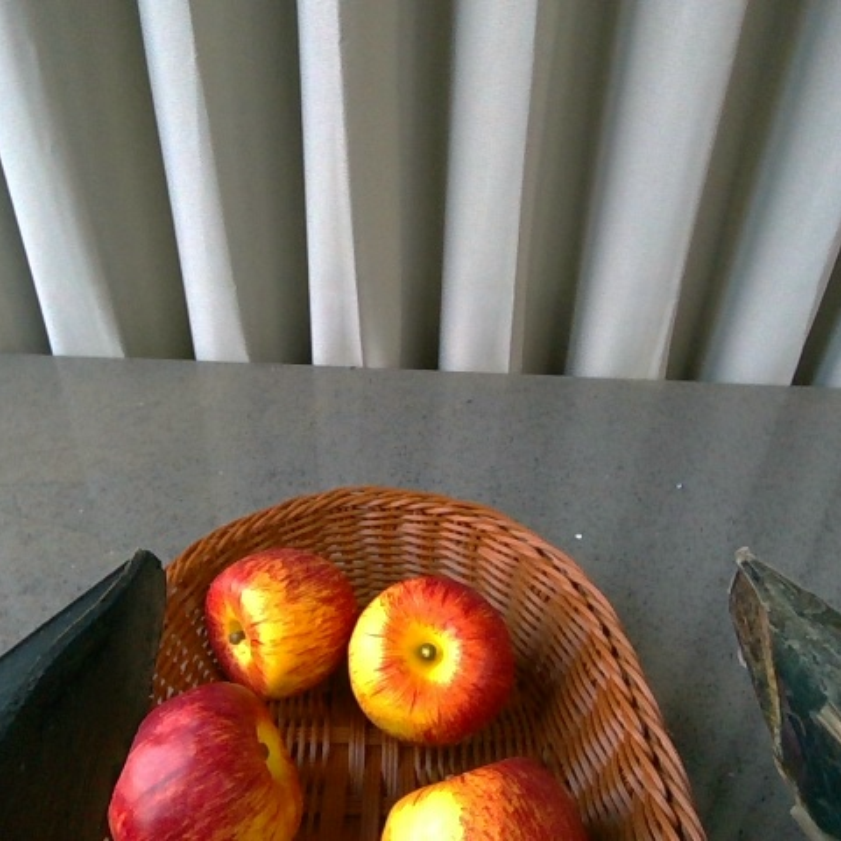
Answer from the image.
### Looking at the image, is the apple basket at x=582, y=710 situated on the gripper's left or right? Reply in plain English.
Right, that's it.

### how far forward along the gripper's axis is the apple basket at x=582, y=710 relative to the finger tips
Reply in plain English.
Looks like 12.5 centimetres.

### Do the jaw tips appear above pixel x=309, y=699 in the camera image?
Yes.

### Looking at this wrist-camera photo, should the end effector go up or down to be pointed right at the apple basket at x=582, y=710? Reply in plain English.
Direction: down.

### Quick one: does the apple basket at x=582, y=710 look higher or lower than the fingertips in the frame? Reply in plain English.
In the frame, the apple basket at x=582, y=710 appears lower than the fingertips.

